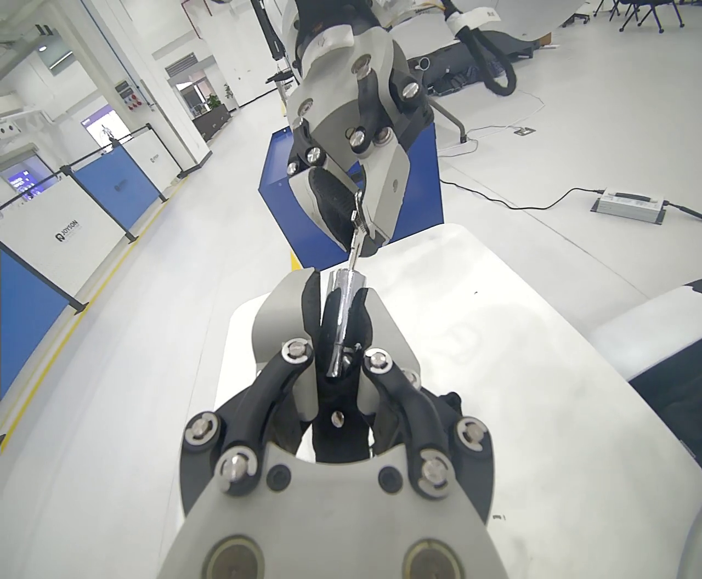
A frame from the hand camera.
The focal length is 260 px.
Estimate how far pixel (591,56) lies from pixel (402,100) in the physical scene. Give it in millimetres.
4564
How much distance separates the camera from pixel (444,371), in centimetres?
38.4
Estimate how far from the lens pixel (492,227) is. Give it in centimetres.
142.3
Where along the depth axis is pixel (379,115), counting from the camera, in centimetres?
12.3
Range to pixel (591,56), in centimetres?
255.7
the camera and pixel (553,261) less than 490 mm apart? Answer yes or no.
no
